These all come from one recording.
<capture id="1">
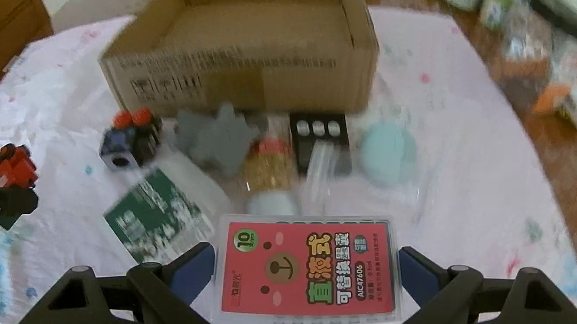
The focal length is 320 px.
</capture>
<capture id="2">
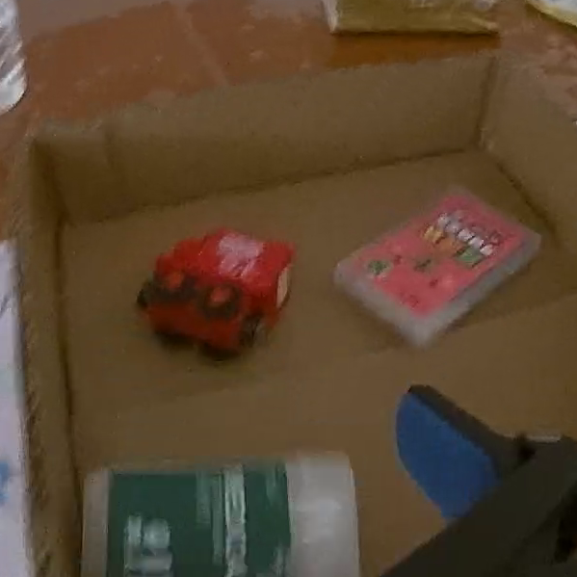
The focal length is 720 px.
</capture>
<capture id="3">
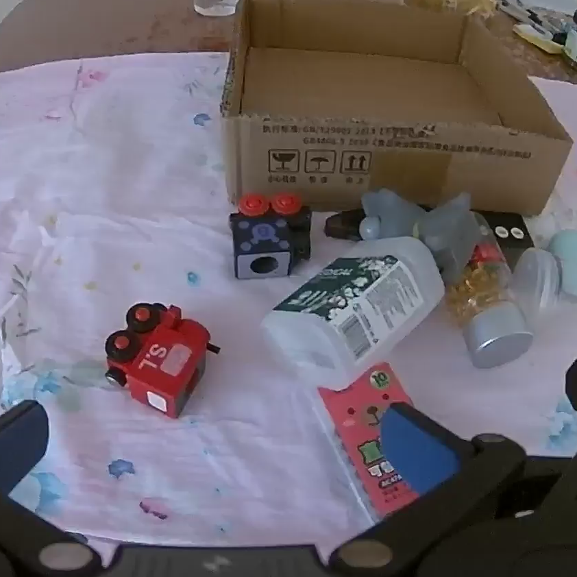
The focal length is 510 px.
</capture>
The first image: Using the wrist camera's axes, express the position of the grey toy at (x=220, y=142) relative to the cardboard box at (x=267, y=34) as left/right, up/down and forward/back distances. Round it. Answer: 0.01 m left, then 0.15 m down, then 0.16 m back.
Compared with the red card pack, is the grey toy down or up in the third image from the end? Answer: Up.
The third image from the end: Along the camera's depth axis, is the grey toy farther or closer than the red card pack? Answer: Farther.
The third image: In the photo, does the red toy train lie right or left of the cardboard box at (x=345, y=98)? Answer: Left.
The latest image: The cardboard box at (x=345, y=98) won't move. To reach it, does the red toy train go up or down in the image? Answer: Up.
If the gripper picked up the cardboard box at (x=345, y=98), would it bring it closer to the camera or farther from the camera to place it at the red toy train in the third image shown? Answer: Closer.
